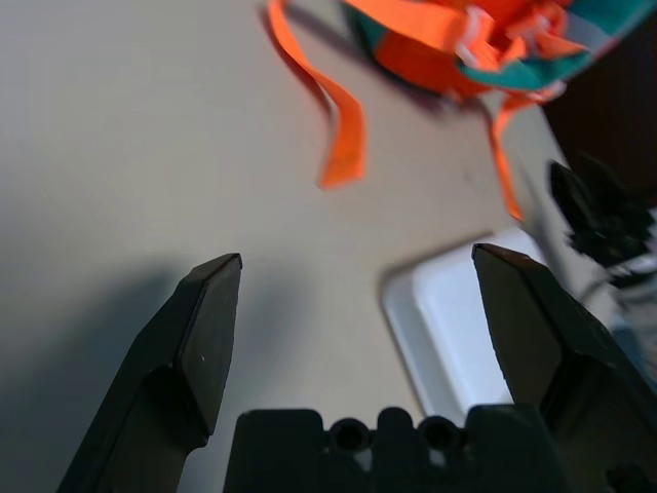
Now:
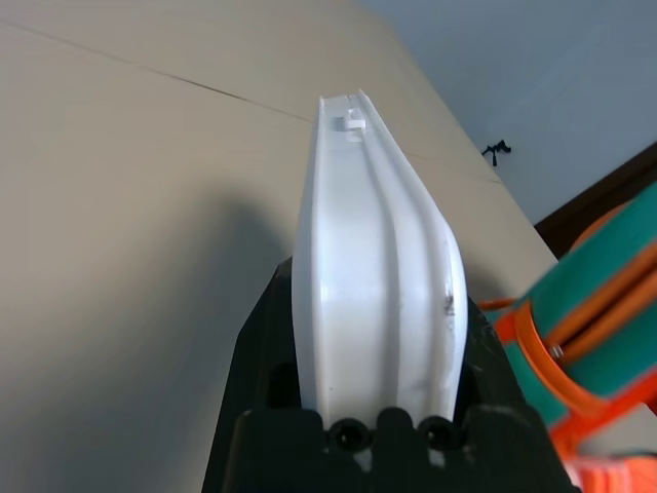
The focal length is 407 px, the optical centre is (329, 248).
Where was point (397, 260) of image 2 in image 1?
moved
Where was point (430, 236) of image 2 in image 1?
moved
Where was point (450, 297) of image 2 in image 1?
moved
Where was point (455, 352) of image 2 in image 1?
moved
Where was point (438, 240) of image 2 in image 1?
moved
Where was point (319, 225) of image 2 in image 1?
moved
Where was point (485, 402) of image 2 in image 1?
on the gripper
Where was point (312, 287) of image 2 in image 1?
moved
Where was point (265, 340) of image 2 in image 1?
on the gripper
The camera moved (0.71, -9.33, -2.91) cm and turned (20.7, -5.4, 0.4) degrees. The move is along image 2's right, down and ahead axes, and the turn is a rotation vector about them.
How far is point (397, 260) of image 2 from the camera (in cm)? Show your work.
Match in image 1: it moved, so can't triangulate
Depth by eye ≈ 7.7 cm
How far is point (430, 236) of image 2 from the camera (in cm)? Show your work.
Match in image 1: it moved, so can't triangulate
Depth by eye ≈ 7.9 cm
